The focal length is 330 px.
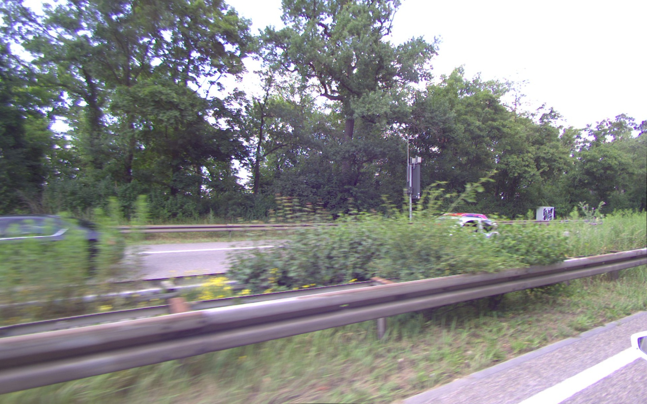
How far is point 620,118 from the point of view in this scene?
188 ft

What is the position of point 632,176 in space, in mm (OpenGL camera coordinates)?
(45250, 4011, -49076)

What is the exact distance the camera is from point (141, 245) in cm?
330

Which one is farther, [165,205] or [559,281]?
[165,205]

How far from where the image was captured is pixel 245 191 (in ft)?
68.0

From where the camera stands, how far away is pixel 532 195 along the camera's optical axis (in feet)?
118

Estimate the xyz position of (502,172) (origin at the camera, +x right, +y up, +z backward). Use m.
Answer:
(16.46, 2.88, -30.91)

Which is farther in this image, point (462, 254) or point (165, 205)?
point (165, 205)

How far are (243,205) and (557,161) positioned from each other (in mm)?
28048

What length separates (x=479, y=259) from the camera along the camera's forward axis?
143 inches

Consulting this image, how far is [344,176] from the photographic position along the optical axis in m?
22.9

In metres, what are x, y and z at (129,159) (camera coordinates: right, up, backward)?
(-10.57, 2.32, -17.81)

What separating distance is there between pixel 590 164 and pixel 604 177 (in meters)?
4.48

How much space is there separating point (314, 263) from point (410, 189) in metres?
20.9

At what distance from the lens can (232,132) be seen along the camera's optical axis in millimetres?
18006

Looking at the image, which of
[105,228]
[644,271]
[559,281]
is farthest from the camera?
[644,271]

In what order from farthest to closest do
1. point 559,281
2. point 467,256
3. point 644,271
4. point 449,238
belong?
point 644,271, point 559,281, point 449,238, point 467,256

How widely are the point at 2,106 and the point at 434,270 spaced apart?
19404mm

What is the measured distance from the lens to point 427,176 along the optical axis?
2991 cm

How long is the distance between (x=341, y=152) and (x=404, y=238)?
56.2 ft

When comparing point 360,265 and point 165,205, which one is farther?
point 165,205

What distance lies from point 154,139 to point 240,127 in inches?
278

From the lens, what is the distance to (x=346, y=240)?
16.2 feet
